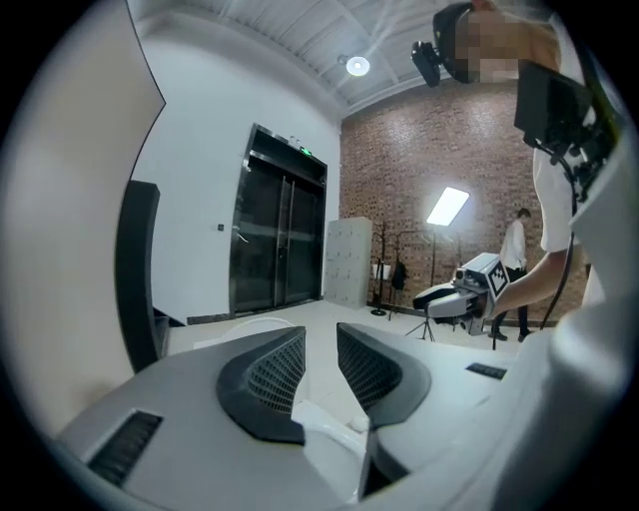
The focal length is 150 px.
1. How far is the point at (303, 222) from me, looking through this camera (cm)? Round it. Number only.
318
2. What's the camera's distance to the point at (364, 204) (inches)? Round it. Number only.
129
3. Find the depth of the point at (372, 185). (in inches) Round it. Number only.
124
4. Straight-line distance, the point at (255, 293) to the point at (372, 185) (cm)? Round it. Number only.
329
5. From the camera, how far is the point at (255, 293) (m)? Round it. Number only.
2.42
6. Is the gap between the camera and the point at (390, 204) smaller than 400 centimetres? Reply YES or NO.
YES.
